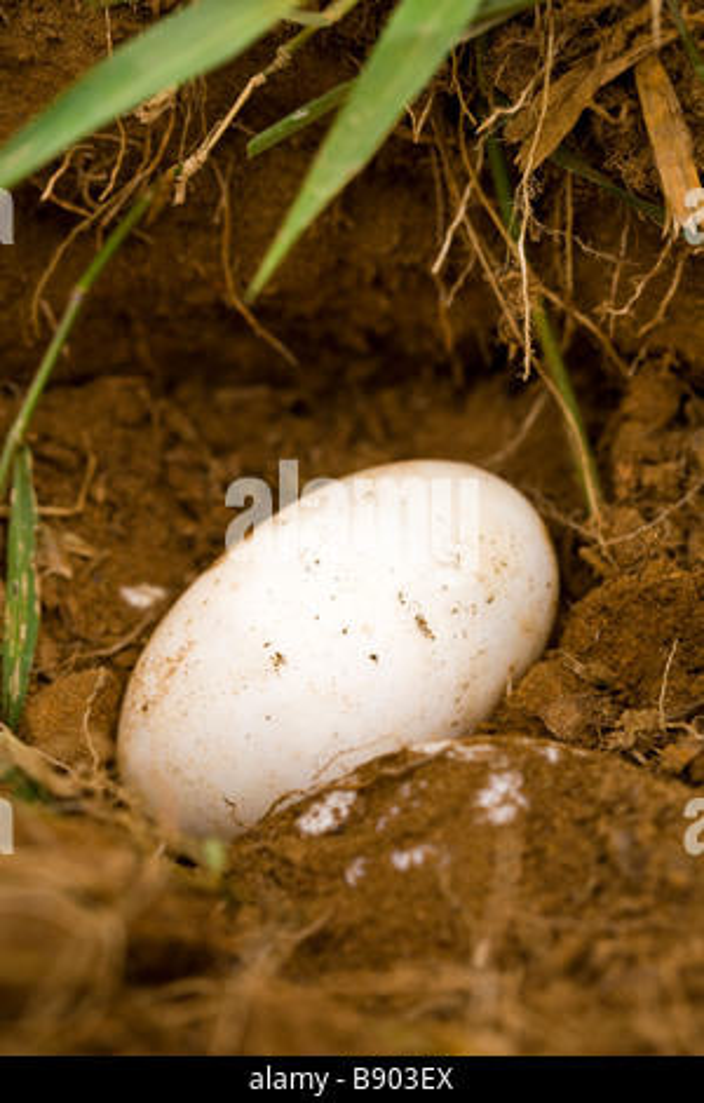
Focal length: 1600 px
What distance is there between the white egg at 336,644 and the point at 616,632?
Answer:
0.049 m
How far is the white egg at 336,644 from where the picture was taken?
Answer:
0.249 m
Which object has the greater depth, the point at 616,632 or the point at 200,533?
Answer:
the point at 200,533
how far between the point at 637,540 and the green leaf at 299,120
Answer:
0.091 m
How far from the point at 200,533 is the point at 334,892?
Answer:
0.105 m
